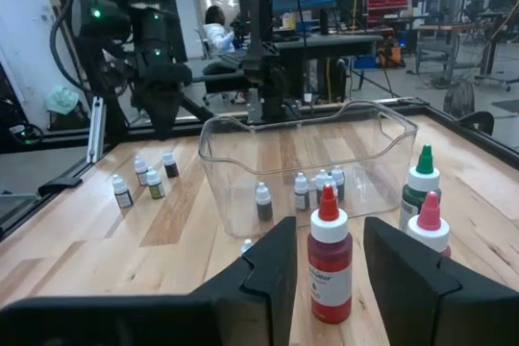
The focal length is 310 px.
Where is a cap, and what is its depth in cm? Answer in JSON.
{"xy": [429, 220], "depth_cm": 21.5}
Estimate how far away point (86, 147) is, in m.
0.681
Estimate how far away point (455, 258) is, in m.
0.319
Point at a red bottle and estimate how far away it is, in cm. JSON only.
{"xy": [331, 240], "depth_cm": 22.0}
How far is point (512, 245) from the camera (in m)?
0.331
